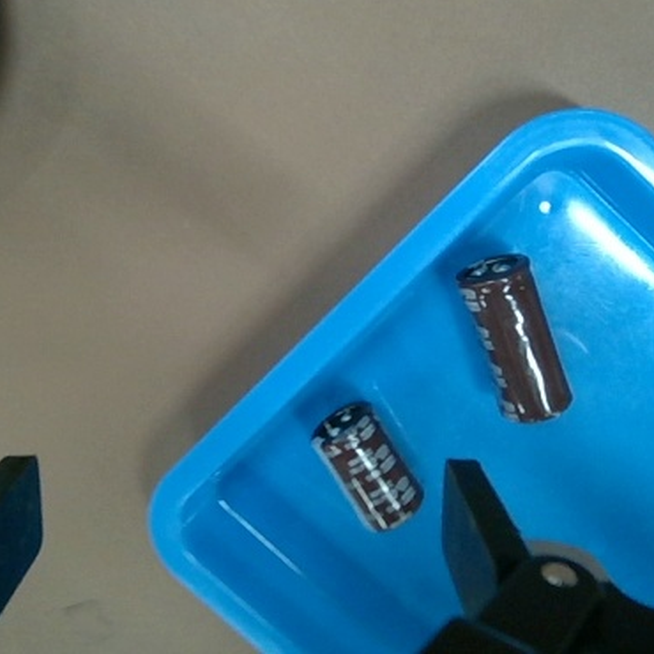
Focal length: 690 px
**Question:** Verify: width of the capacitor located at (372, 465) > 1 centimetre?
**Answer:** yes

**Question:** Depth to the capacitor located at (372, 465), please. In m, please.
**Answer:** 0.277 metres

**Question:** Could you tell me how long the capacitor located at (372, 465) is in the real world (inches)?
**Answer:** 2.0 inches

